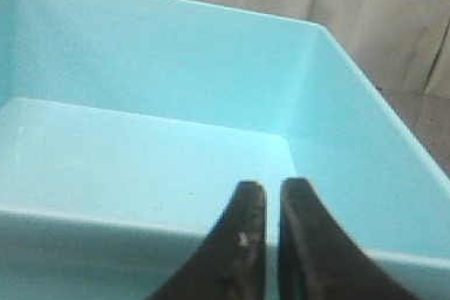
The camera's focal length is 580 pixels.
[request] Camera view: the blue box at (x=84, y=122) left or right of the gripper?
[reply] left
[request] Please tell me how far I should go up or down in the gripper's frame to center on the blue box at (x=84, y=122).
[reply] down: 11.0 centimetres
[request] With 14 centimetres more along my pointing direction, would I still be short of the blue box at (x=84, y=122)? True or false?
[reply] true
